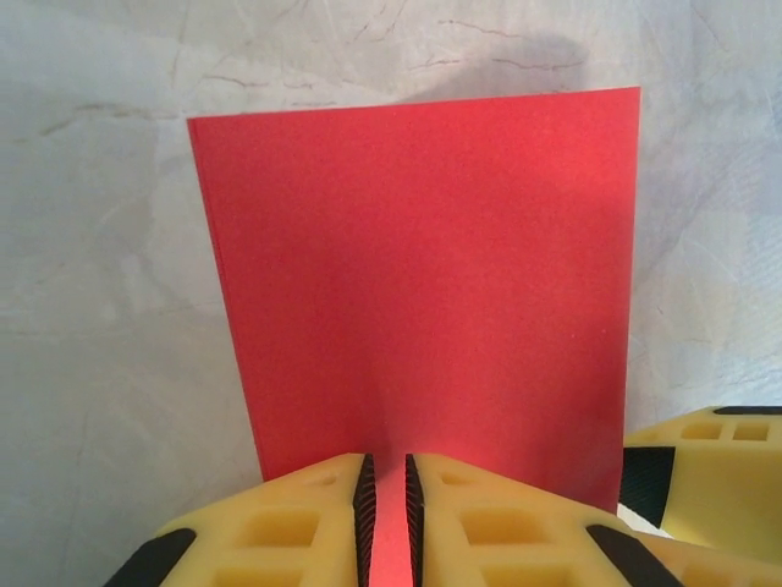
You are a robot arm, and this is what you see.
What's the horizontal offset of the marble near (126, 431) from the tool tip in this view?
Left: 3.7 centimeters.
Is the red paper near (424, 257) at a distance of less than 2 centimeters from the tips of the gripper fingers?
No.
